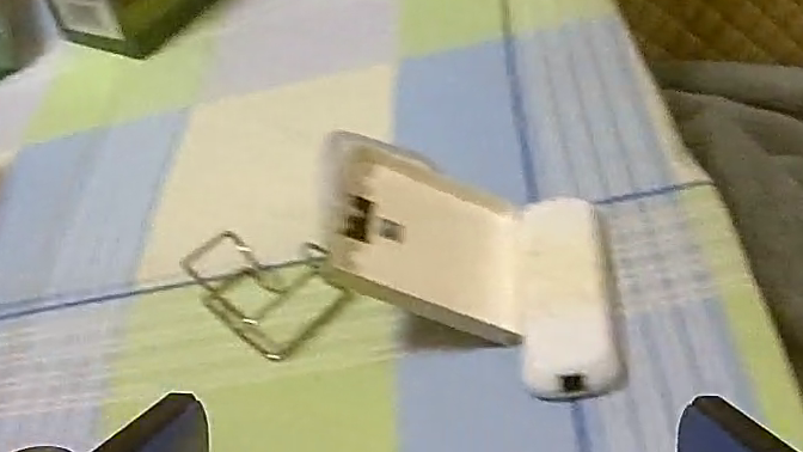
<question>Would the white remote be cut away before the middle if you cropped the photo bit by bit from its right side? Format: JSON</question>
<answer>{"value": "yes"}</answer>
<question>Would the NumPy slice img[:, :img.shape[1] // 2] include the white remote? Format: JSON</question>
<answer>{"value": "no"}</answer>
